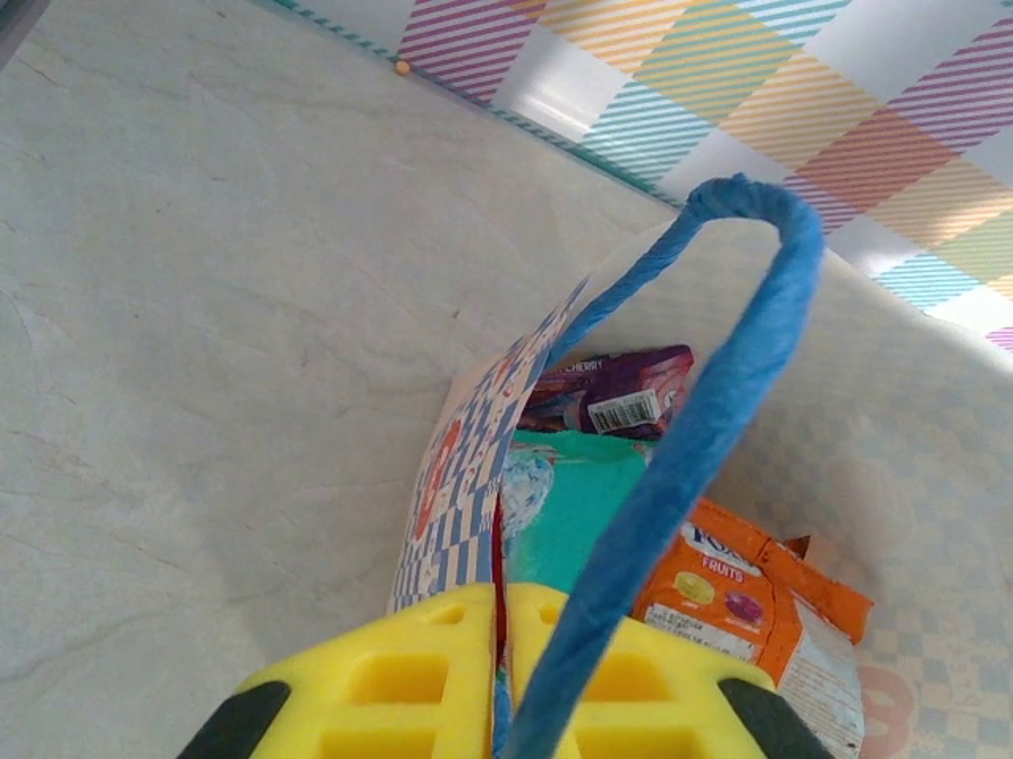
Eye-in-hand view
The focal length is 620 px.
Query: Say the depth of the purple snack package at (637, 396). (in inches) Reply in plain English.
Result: 12.8 inches from the camera.
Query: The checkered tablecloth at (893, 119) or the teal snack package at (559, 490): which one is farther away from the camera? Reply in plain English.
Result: The checkered tablecloth is the farther one.
